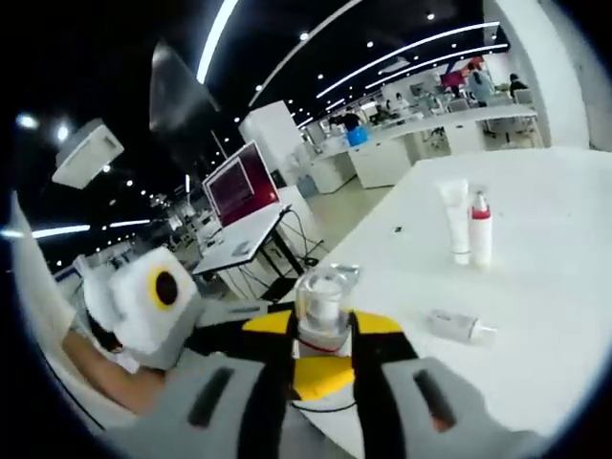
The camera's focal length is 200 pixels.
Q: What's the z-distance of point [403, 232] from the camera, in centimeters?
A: 53.9 centimeters
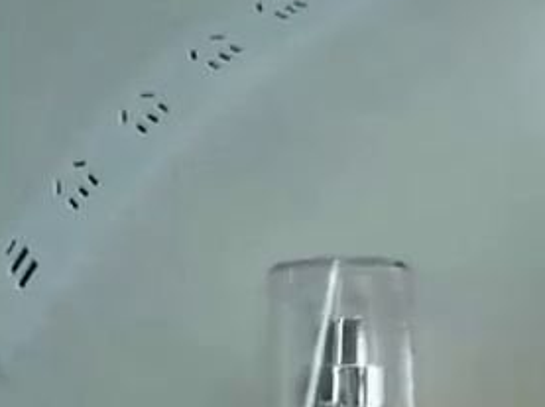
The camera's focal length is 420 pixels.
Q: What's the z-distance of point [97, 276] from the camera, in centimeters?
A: 15.3 centimeters
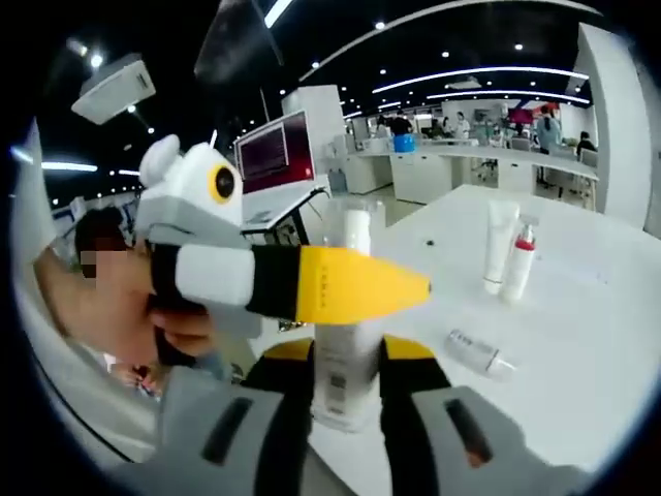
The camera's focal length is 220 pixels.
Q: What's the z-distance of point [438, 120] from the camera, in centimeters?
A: 471.6 centimeters
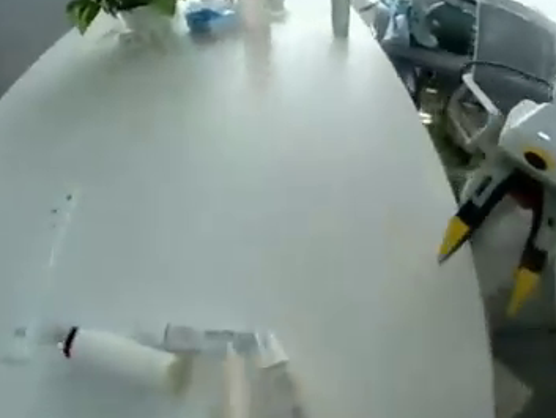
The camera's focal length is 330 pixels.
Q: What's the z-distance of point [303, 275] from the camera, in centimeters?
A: 37.2 centimeters
